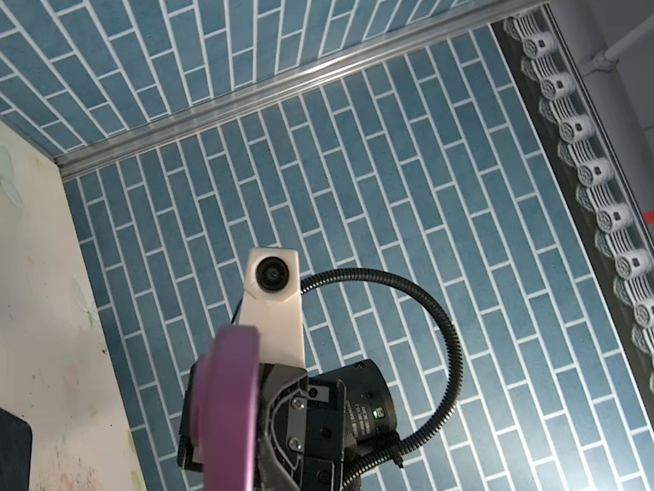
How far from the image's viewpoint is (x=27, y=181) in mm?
494

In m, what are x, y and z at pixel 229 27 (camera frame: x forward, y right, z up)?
(0.595, -0.145, 0.289)

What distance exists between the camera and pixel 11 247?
0.40 m

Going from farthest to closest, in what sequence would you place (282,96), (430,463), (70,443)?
(282,96)
(430,463)
(70,443)

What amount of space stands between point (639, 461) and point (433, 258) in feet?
1.48

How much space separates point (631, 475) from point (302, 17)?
87.3cm

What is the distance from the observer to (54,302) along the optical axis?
0.47 meters

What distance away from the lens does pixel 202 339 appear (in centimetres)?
70.1

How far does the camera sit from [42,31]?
440 millimetres

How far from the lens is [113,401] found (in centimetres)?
55.7

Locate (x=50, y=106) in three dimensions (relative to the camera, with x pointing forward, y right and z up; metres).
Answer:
(0.553, -0.415, 0.198)

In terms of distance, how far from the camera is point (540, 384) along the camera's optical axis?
78.5cm

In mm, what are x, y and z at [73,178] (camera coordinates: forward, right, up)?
(699, -481, 122)

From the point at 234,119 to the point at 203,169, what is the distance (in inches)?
4.17

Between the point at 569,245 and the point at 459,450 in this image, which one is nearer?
the point at 459,450

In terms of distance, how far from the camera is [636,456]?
794mm

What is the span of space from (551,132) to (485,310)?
32.0cm

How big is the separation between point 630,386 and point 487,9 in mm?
654

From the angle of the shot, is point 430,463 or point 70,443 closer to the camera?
point 70,443

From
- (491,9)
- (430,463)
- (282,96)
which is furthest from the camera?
(491,9)

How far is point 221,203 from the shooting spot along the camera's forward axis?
2.445ft

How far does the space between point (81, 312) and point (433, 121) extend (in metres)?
0.69

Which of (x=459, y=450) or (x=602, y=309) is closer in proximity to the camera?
(x=459, y=450)
